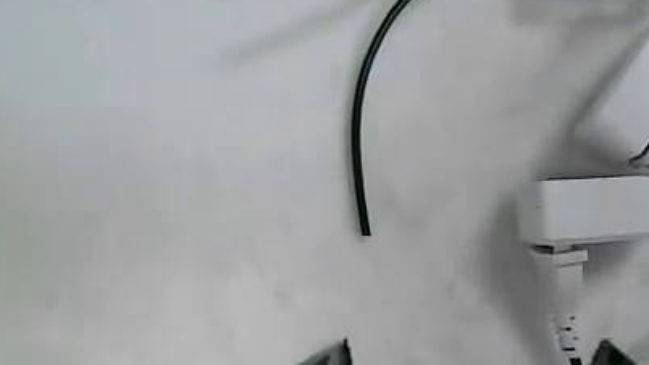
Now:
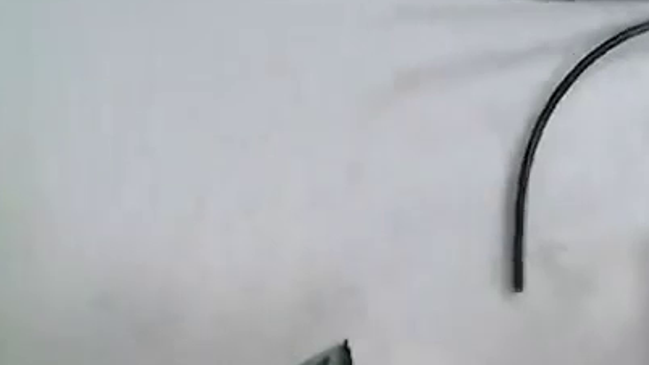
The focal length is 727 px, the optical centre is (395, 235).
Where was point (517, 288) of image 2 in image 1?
[366, 232]
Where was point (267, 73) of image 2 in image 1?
[105, 72]
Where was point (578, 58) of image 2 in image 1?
[388, 9]
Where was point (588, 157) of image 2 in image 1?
[411, 103]
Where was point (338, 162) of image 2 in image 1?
[192, 149]
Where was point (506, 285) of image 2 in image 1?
[356, 230]
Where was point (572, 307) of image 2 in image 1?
[413, 241]
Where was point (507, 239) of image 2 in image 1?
[352, 193]
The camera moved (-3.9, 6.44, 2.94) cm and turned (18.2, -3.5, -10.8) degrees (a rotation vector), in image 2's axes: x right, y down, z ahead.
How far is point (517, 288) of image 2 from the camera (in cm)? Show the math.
In image 1: (366, 232)
Lens distortion: small
Without the rotation = (366, 232) rotated by (-18.2, 3.5, 10.8) degrees = (389, 468)
Parallax in y = 468 - 288 = 180 px
Pixels from centre = 468 - 235 = 233 px
Depth = (focal length · move down - pixels from centre · move ahead) / parallax = (727 · 6.44 - 233 · 2.94) / 180 = (4681.88 - 685.02) / 180 = 3996.86 / 180 = 22.2 cm
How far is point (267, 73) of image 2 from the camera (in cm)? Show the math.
In image 1: (105, 72)
Lens distortion: small
Without the rotation = (105, 72) rotated by (-18.2, 3.5, 10.8) degrees = (176, 261)
Parallax in y = 261 - 73 = 188 px
Pixels from centre = 261 - 235 = 26 px
Depth = (focal length · move down - pixels from centre · move ahead) / parallax = (727 · 6.44 - 26 · 2.94) / 188 = (4681.88 - 76.44) / 188 = 4605.44 / 188 = 24.5 cm
